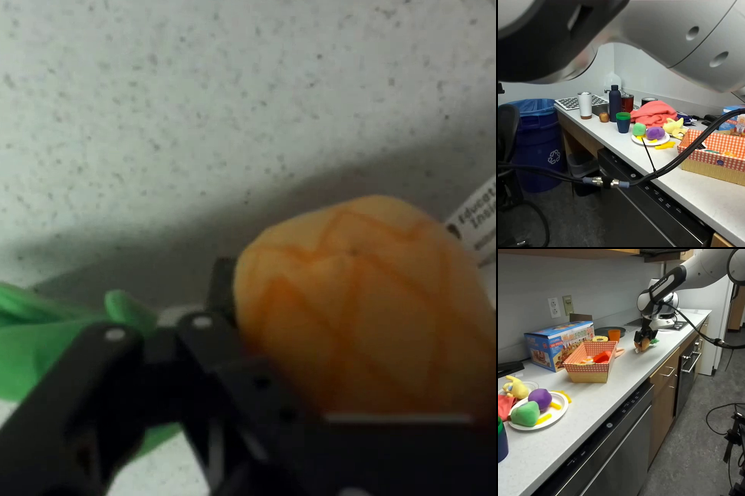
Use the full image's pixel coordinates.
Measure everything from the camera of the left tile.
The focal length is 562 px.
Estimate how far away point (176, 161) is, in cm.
17.0
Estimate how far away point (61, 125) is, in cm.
16.2
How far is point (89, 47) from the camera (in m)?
0.15
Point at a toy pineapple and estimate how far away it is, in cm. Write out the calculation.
Location: (375, 275)
Edges: (233, 298), (494, 312)
Span in the image = √((494 - 233)² + (312 - 298)²) = 261 px
Real span ≈ 5.9 cm
Depth = focal length · real span / span in the image = 562 · 5.9 / 261 = 12.7 cm
